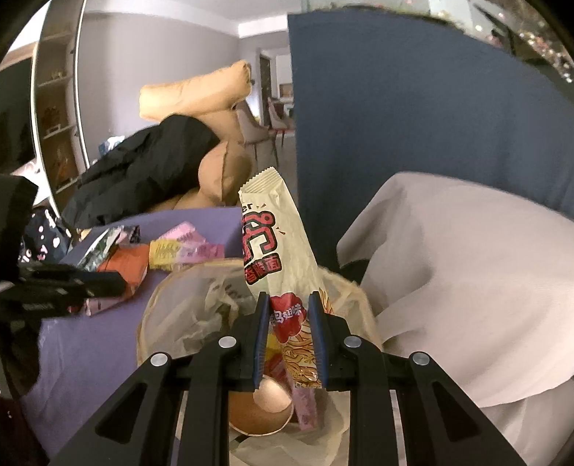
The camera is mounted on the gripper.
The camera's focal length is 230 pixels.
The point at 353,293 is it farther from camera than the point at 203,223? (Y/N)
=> N
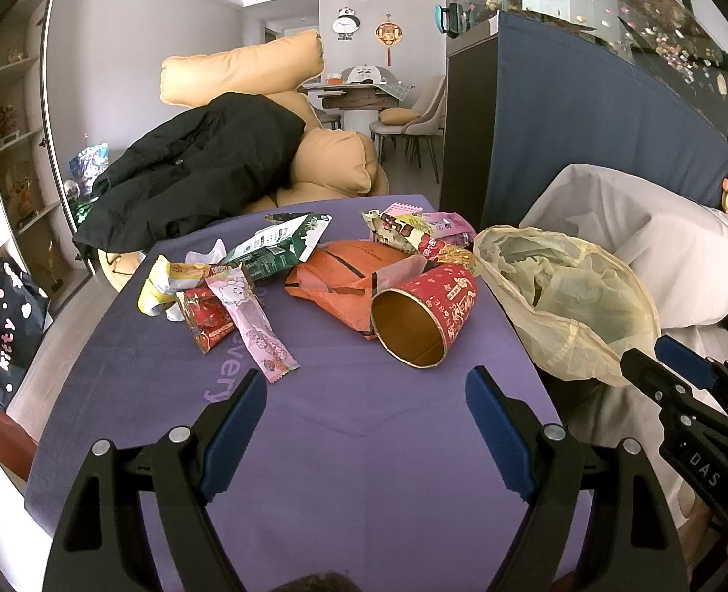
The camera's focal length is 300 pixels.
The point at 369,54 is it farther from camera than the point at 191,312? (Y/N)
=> Y
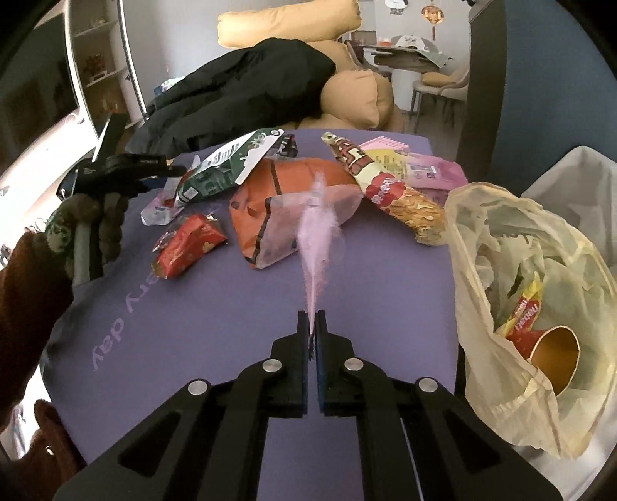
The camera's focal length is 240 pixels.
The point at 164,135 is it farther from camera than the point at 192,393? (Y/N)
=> Y
